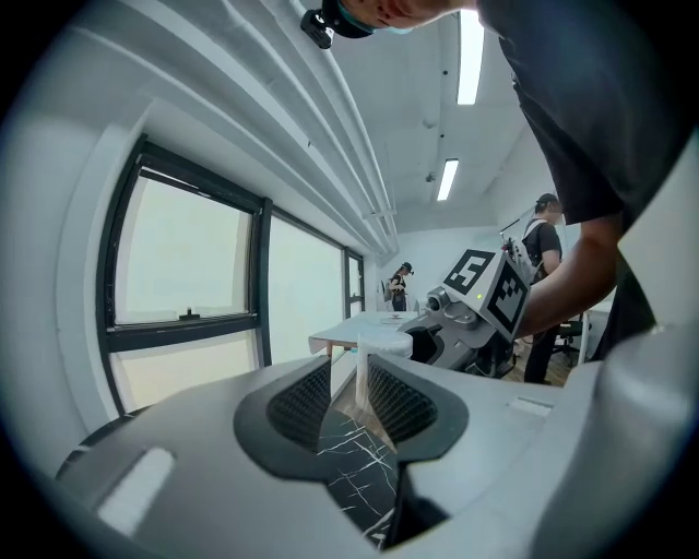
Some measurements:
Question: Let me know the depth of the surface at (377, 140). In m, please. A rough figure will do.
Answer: About 2.1 m.

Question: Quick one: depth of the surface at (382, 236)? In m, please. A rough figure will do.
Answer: Somewhere near 3.1 m.

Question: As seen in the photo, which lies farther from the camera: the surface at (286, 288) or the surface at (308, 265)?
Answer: It's the surface at (308, 265).

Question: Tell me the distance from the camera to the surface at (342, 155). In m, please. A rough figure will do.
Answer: Estimated at 1.0 m.

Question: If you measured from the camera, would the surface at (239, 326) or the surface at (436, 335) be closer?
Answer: I'd say the surface at (436, 335).

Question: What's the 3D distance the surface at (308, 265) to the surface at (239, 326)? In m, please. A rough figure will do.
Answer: Straight line: 1.0 m.

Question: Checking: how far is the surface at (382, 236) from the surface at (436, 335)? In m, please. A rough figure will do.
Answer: That's roughly 3.1 m.

